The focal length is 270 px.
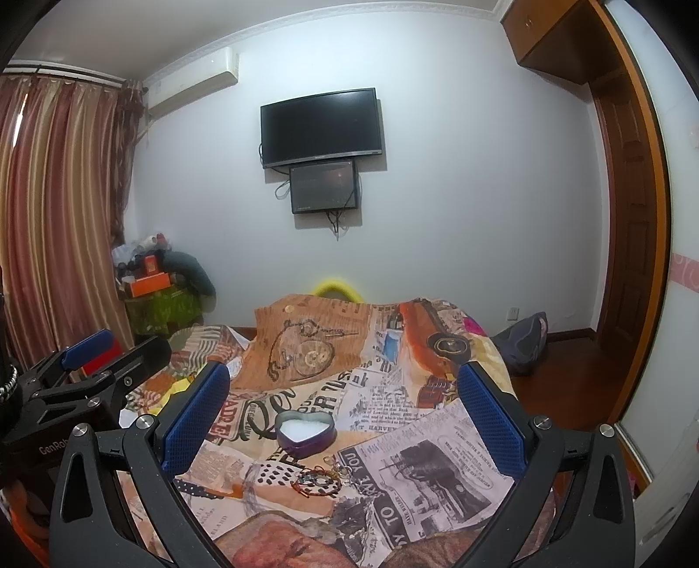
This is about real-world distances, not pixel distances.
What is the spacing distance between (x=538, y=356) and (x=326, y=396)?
1.46 m

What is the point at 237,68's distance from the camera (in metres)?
1.36

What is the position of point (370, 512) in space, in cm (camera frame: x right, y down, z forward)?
(3.5, 25.9, 23.1)

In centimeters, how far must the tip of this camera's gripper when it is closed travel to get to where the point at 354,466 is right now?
30.6

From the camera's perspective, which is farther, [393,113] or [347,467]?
[393,113]

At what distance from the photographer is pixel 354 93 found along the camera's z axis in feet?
4.23

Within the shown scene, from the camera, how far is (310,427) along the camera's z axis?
41.6 cm

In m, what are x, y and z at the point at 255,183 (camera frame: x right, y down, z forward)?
(-0.553, -0.687, 1.603)

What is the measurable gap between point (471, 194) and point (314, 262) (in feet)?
3.50

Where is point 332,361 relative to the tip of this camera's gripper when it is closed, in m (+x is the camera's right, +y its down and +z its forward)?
(-0.026, 0.171, 0.630)

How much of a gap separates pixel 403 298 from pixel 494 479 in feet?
4.73

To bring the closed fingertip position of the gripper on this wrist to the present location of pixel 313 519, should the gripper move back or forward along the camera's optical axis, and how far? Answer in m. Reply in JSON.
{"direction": "forward", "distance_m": 0.097}

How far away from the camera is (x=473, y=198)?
1423 mm

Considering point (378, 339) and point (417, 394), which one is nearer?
point (417, 394)

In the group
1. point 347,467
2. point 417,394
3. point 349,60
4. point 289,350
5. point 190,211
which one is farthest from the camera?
point 190,211

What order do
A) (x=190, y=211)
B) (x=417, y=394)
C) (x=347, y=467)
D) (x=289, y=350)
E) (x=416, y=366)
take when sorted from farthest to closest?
(x=190, y=211) > (x=289, y=350) > (x=416, y=366) > (x=417, y=394) > (x=347, y=467)

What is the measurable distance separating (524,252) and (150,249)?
2.47 m

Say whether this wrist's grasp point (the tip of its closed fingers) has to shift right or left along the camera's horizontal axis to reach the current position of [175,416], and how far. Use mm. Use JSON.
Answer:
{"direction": "left", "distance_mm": 56}

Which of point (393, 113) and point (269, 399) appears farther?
point (393, 113)

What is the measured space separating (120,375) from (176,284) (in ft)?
5.89

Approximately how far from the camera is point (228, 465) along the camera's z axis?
1.062 feet

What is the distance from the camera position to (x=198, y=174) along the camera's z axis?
163.5 cm

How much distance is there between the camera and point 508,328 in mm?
1473

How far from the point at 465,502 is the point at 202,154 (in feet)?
7.13

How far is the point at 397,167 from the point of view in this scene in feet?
4.76

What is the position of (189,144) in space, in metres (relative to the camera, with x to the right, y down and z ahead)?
(-1.133, -1.082, 1.583)

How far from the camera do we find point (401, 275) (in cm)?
162.9
